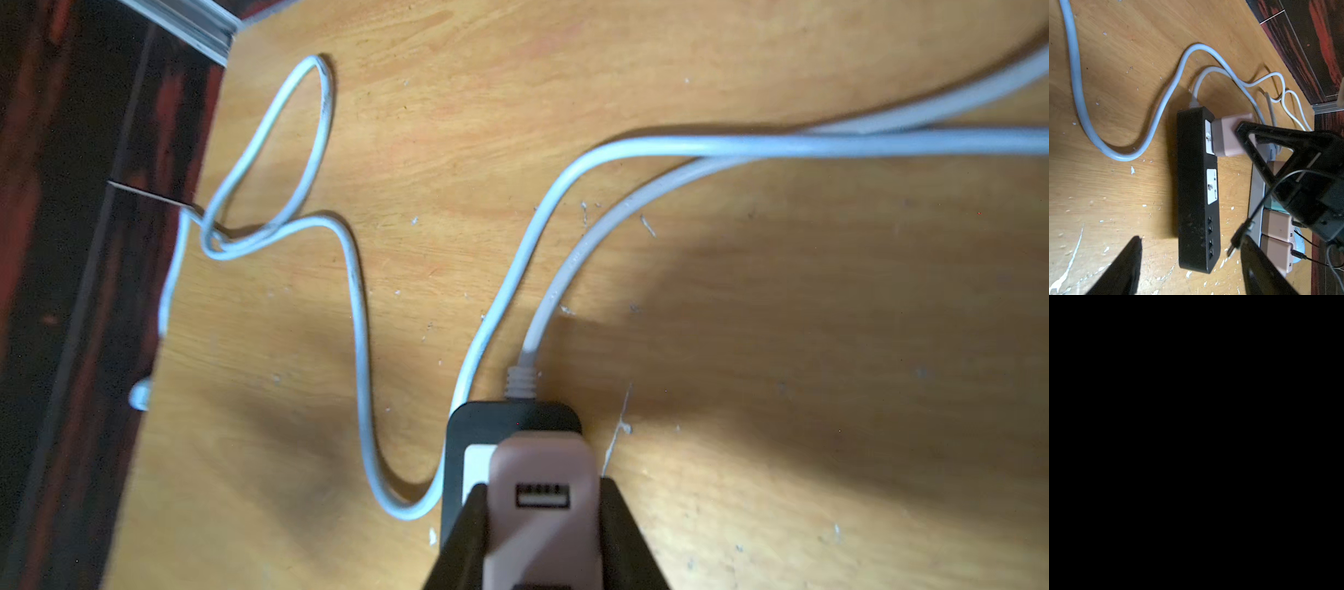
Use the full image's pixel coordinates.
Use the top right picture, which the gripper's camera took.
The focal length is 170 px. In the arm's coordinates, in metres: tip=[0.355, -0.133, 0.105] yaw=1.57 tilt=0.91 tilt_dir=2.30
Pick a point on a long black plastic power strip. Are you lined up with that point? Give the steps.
Long black plastic power strip: pixel (1195, 194)
Going straight down, the gripper lands at: (1122, 210)
Error right in the picture ≈ 0.057 m
Error up in the picture ≈ 0.013 m
Picture right, in the arm's axes = (cos(yaw), sin(yaw)) = (cos(1.57), sin(1.57)) = (0.001, 1.000)
Picture up, in the arm's axes = (-sin(yaw), cos(yaw)) = (-1.000, 0.001)
Move = error right · picture right + error up · picture up = 0.057 · (0.001, 1.000) + 0.013 · (-1.000, 0.001) = (-0.013, 0.057) m
Target = tip + move = (0.355, -0.133) + (-0.013, 0.057) = (0.342, -0.076) m
Length of the move = √((-0.013)² + 0.057²) = 0.058 m
Lined up (within 0.02 m)? 0.058 ≥ 0.02, so no
